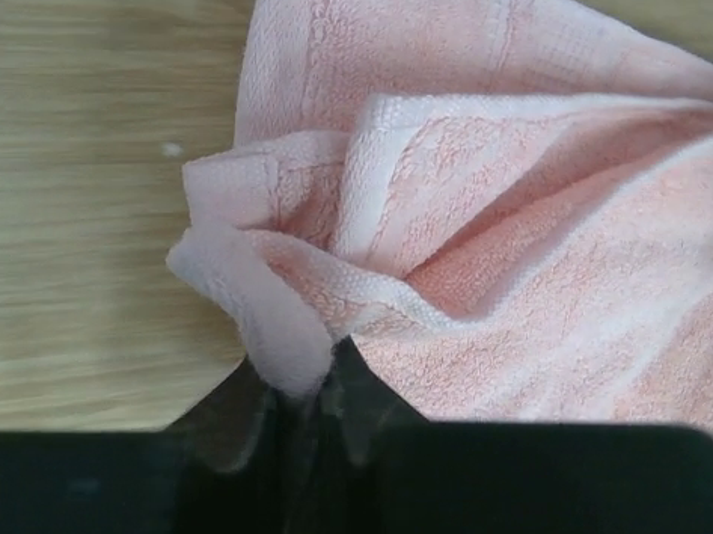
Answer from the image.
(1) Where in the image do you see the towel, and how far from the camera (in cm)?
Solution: (544, 278), 21.2 cm
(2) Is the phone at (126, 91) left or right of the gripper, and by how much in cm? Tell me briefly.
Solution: This image doesn't seem to have a phone in it.
